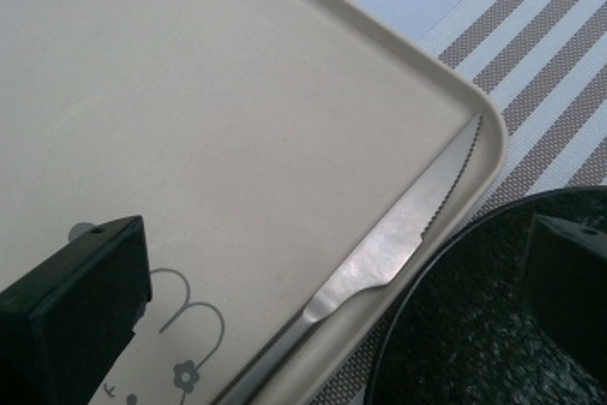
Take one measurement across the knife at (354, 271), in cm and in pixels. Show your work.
Actual size ~ 1.7 cm
Edge pixels: (343, 261), (372, 287)
Size in pixels = sqrt((372 - 343)**2 + (287 - 261)**2) = 39 px
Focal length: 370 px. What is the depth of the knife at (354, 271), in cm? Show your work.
Depth = focal length * actual size / size in pixels = 370 * 1.7 / 39 = 16.1 cm
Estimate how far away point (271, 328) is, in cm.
16.0
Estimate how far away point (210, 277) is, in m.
0.168
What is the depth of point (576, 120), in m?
0.188
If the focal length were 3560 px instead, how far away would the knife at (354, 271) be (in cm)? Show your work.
Depth = focal length * actual size / size in pixels = 3560 * 1.7 / 39 = 155.2 cm
